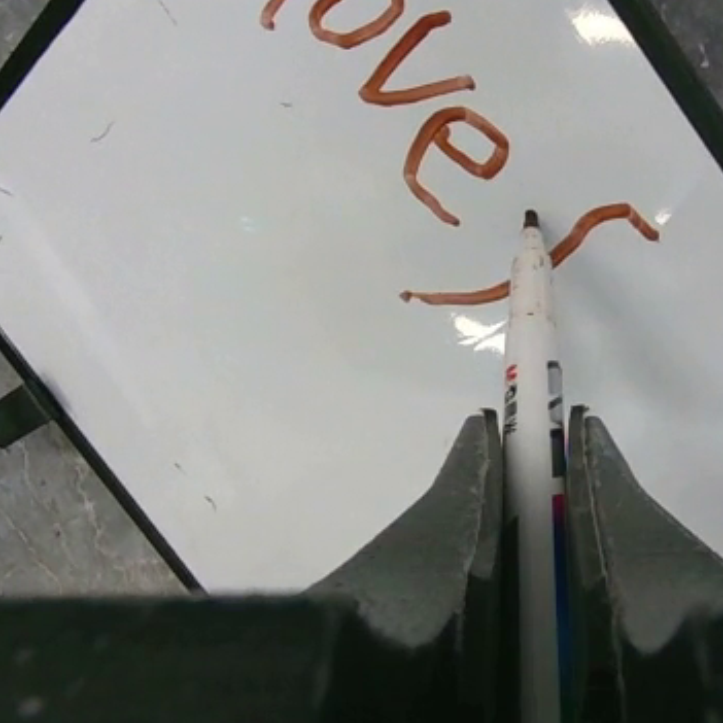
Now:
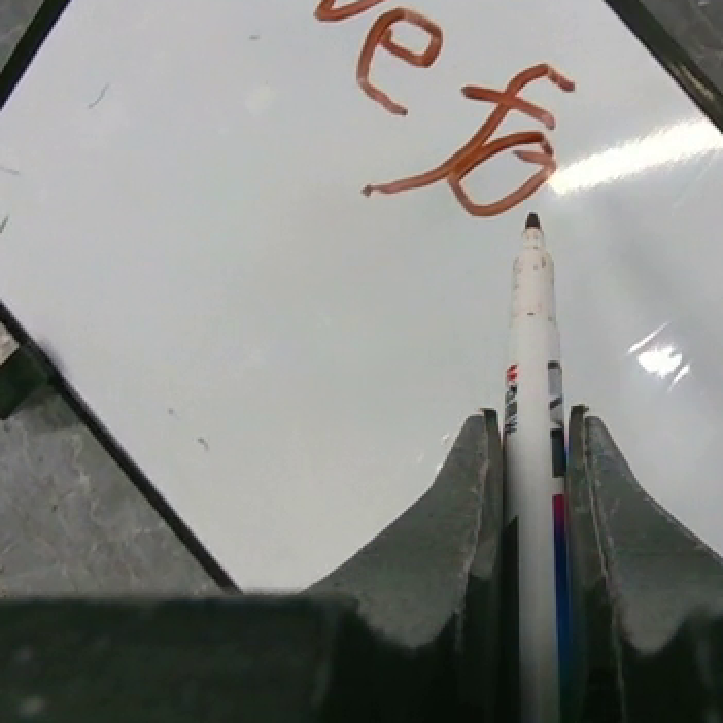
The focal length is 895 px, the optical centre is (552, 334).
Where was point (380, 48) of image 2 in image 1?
[434, 147]
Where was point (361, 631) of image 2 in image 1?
on the gripper
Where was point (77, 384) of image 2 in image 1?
[75, 417]
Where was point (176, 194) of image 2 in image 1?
[192, 255]
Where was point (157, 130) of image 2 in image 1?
[172, 184]
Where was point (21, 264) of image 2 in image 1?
[21, 295]
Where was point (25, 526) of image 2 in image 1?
[27, 551]
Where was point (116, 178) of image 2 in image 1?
[125, 225]
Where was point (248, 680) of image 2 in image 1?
on the gripper
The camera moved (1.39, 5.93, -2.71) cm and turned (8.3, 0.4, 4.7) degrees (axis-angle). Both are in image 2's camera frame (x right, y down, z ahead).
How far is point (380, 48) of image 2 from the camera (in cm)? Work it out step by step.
Same point in image 1: (434, 147)
Lens distortion: small
Without the rotation = (434, 147) rotated by (-8.3, -0.4, -4.7) degrees = (420, 289)
Disparity in y = 289 - 48 = 241 px
Pixels from centre = 289 - 334 = -45 px
Depth = (focal length * move down - pixels from centre * move ahead) / disparity = (895 * 5.93 - (-45) * (-2.71)) / 241 = (5307.35 - 121.95) / 241 = 5185.4 / 241 = 21.5 cm
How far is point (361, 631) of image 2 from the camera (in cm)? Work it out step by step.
Same point in image 1: it moves with the camera, so can't triangulate
Estimated depth ~ 3.5 cm
